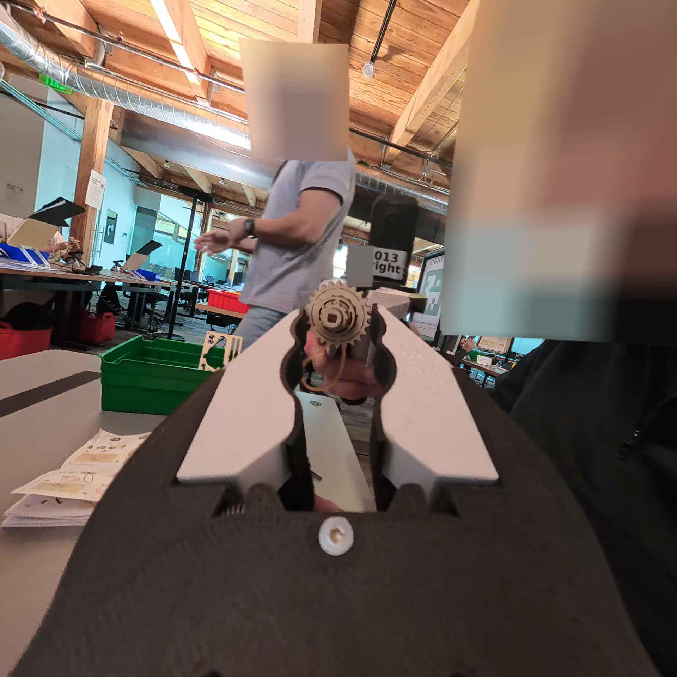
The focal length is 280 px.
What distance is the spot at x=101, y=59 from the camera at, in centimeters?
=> 336.2 cm.
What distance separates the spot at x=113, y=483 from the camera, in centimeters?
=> 6.1 cm.
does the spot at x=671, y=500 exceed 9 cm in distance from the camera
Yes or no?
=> Yes.
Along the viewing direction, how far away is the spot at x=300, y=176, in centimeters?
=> 106.6 cm.
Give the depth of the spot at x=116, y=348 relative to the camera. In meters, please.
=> 0.547 m.
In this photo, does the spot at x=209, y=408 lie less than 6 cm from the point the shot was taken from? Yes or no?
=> No.
